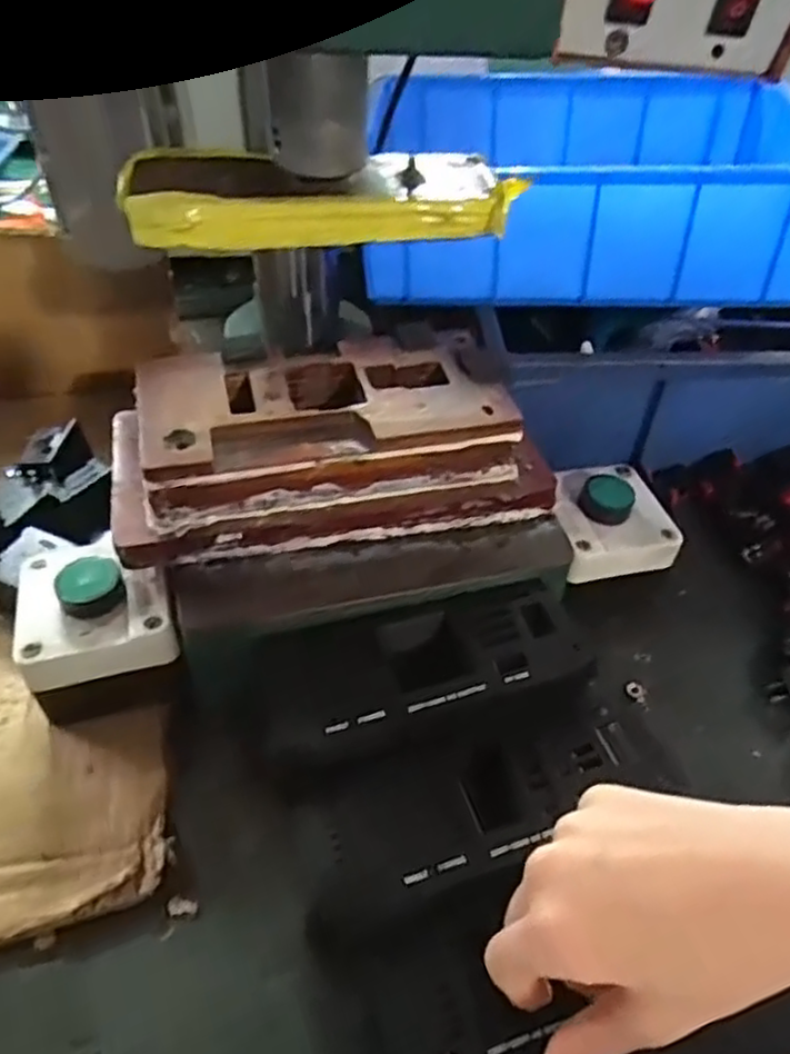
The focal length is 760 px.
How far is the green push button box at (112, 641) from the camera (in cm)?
36.5
